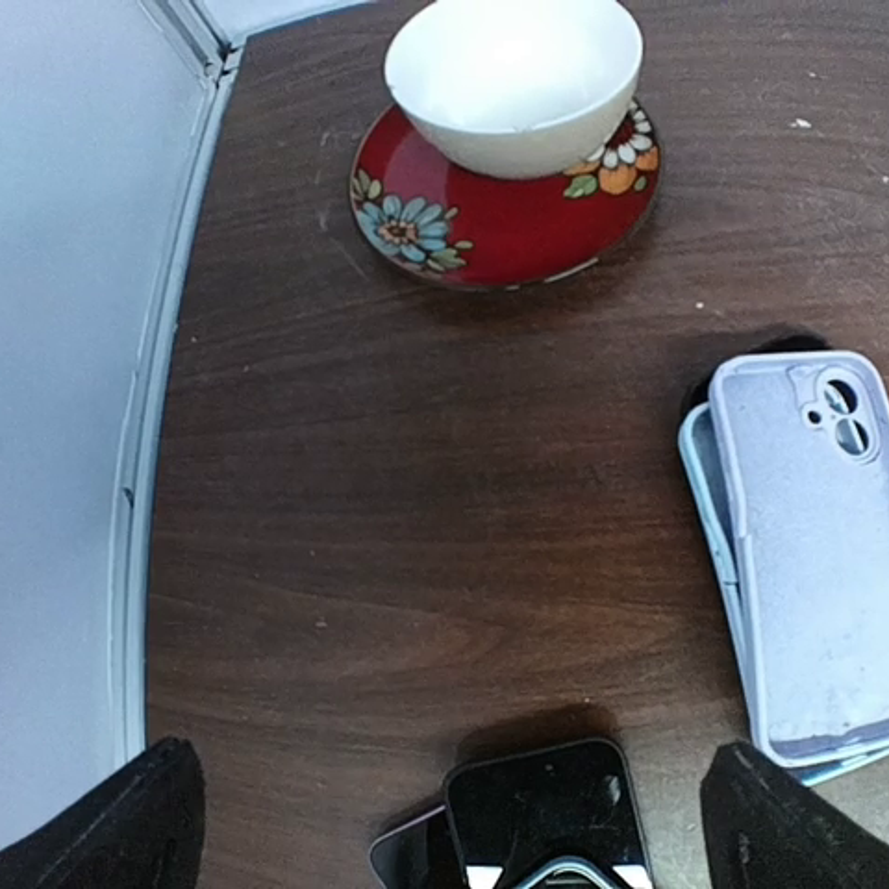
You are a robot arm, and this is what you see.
> Which side of the image is free of the lavender phone case @ 819,556, left or right?
left
> Say the light blue case @ 699,460 is blown leftward. Does it drift toward the middle or the edge of the image?
the middle
